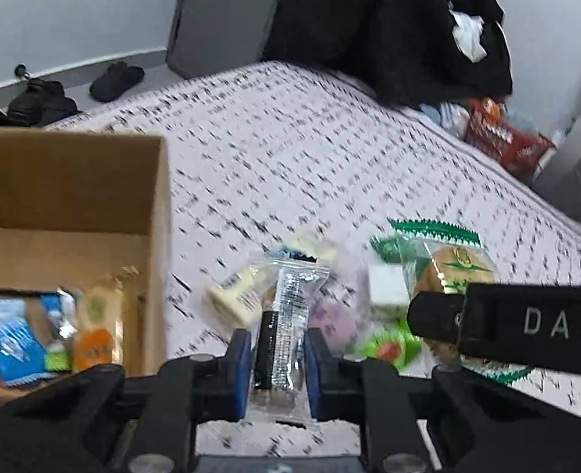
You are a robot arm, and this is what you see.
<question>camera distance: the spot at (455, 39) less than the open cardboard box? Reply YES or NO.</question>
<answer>NO</answer>
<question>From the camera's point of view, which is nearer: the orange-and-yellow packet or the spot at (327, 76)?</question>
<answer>the orange-and-yellow packet</answer>
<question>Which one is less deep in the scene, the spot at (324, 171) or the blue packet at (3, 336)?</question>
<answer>the blue packet at (3, 336)</answer>
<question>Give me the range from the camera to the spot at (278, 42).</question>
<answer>69.0 cm</answer>
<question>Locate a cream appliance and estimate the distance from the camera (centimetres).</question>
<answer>I can't find the cream appliance in this picture.</answer>
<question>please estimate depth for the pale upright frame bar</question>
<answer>I don't see the pale upright frame bar anywhere in the frame.</answer>
